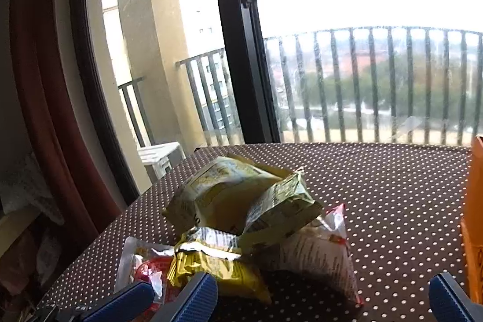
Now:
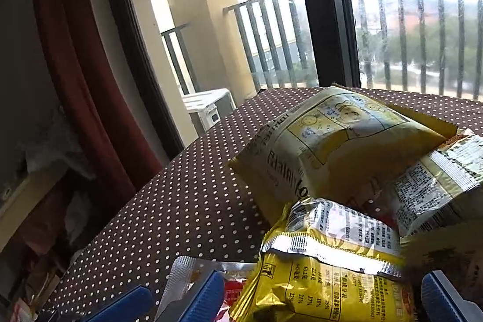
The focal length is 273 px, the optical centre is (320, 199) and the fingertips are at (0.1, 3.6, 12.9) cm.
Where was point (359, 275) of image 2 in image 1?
[225, 260]
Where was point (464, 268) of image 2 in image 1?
[278, 250]
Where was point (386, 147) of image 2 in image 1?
[247, 190]
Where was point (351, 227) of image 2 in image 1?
[218, 239]
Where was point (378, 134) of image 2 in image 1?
[240, 184]
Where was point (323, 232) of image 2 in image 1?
[204, 241]
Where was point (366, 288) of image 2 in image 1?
[230, 266]
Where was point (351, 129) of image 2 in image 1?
[222, 182]
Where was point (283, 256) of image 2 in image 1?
[187, 252]
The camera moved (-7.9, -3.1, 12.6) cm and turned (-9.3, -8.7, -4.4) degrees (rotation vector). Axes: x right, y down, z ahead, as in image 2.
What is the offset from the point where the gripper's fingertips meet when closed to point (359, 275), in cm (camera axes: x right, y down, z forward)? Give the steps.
In image 1: (225, 260)
Lens distortion: too large to triangulate
Depth ≈ 11.9 cm
Right of the camera = (x − centre x) × depth ÷ focal length = (359 − 320) × 11.9 ÷ 273 = 1.7 cm
Down from the camera = (y − centre y) × depth ÷ focal length = (275 − 199) × 11.9 ÷ 273 = 3.3 cm
Offset = (right, down, depth) − fingertips = (1.7, 3.3, 11.9) − (0.1, 3.6, 12.9) = (1.6, -0.3, -1.0) cm
Would the fingertips close on that exact spot? yes
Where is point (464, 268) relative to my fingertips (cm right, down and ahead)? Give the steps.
In image 1: (278, 250)
Lens distortion: too large to triangulate
Depth ≈ 12.5 cm
Right of the camera ≈ 7.5 cm
Down from the camera ≈ 3.6 cm
Offset = (right, down, depth) − fingertips = (7.5, 3.6, 12.5) − (0.1, 3.6, 12.9) = (7.4, 0.0, -0.4) cm
Would the fingertips close on that exact spot? no
